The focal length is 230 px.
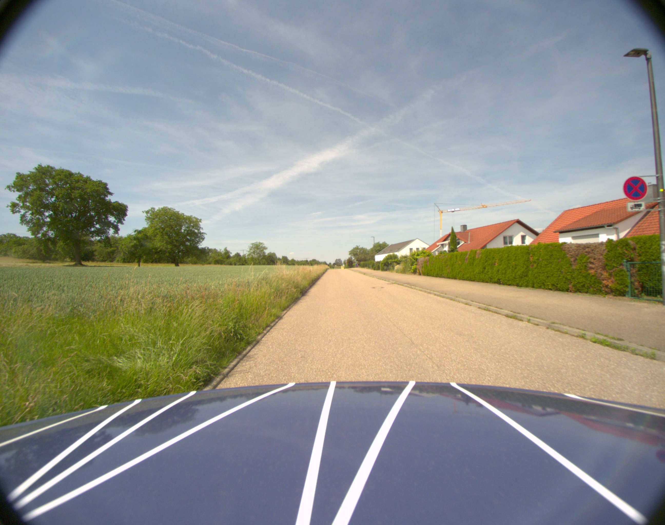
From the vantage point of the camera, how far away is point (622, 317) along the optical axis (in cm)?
537

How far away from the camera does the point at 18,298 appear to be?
5.24m

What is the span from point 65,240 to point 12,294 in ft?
233

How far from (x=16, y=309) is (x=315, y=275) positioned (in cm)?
1801

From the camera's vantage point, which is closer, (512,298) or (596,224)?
(512,298)

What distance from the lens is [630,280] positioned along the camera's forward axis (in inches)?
259

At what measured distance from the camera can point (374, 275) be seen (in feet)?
92.8

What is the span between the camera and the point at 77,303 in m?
5.00

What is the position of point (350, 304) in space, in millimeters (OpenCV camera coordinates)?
(656, 1599, 9380)

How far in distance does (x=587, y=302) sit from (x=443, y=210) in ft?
209

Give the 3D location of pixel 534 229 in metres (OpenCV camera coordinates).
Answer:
(25.35, -4.50, 29.58)

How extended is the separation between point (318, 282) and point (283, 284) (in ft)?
39.1

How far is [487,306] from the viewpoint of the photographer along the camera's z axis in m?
7.53

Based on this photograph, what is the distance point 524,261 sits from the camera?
979 cm

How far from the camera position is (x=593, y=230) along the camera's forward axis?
1724 cm

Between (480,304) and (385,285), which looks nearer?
(480,304)

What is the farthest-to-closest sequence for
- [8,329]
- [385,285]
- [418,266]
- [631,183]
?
[418,266] → [385,285] → [631,183] → [8,329]

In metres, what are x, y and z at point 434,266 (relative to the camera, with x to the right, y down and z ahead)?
(7.95, 0.14, 18.44)

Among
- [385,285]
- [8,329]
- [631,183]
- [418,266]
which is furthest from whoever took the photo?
[418,266]

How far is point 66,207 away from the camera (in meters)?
44.1

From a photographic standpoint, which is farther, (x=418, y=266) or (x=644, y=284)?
(x=418, y=266)

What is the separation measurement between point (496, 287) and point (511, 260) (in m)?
1.57

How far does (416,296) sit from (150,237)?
67427 mm
